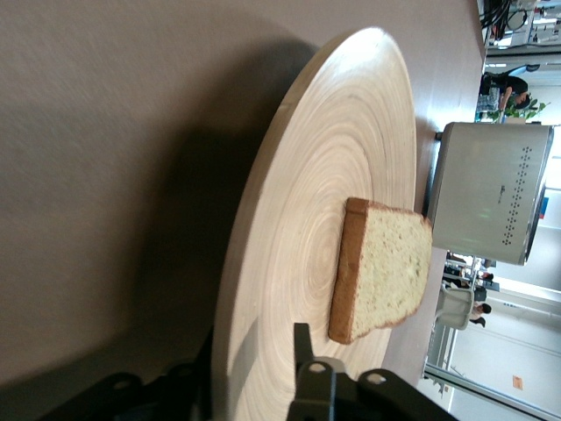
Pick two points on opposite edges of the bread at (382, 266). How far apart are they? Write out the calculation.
Physical size ≈ 10.5 cm
Edge pixels: (373, 328), (391, 208)
Apparent size = √((391 − 373)² + (328 − 208)²) = 121 px
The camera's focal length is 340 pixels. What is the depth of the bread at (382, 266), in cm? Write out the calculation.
Distance from the camera = focal length × physical size ÷ apparent size = 340 × 10.5 ÷ 121 = 29.5 cm
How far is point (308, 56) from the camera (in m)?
0.209
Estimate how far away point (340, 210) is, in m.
0.254
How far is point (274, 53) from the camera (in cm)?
18.1
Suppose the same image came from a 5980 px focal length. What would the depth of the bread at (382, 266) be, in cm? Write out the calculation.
Distance from the camera = focal length × physical size ÷ apparent size = 5980 × 10.5 ÷ 121 = 518.9 cm
